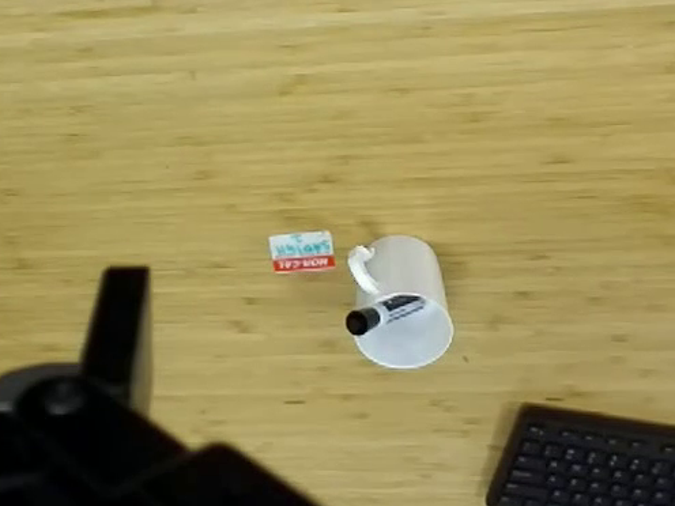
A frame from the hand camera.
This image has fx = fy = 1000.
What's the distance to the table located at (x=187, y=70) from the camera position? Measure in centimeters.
73.4
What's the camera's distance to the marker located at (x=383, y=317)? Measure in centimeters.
73.8
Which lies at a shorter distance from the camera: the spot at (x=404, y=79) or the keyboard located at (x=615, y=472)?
spot at (x=404, y=79)
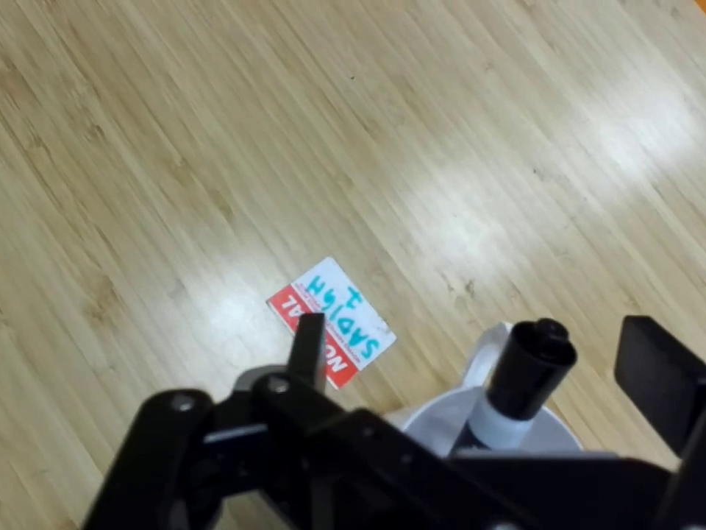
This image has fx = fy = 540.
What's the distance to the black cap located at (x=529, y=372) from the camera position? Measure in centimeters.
13.3
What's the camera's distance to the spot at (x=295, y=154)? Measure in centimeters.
26.3
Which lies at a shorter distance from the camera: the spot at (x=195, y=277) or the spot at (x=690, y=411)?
spot at (x=690, y=411)
